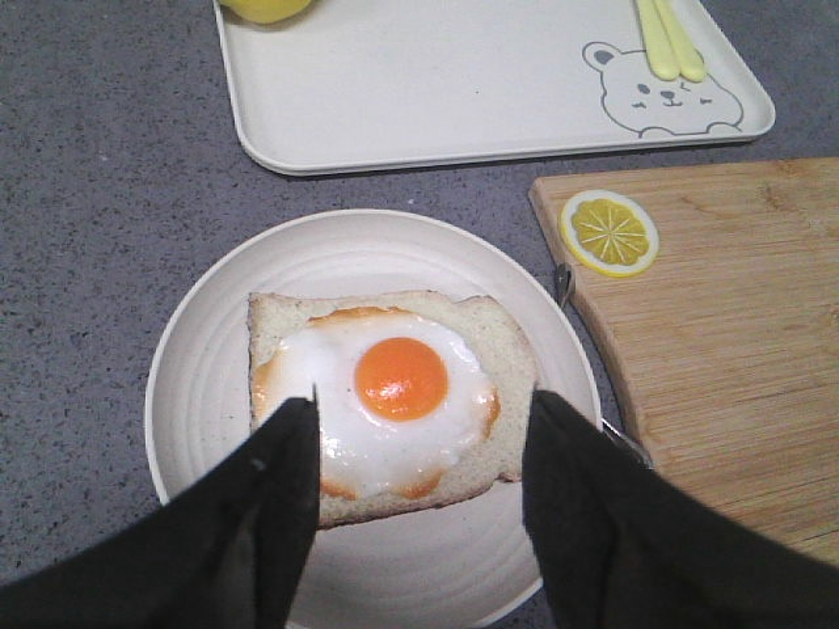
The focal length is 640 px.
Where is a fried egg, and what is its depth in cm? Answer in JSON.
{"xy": [407, 396], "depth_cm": 28.0}
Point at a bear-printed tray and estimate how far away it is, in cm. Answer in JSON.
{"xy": [359, 84], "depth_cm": 41.0}
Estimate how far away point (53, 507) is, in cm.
25.6
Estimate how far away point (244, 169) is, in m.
0.36
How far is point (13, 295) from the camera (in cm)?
29.8
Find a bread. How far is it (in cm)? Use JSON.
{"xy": [488, 328], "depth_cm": 31.4}
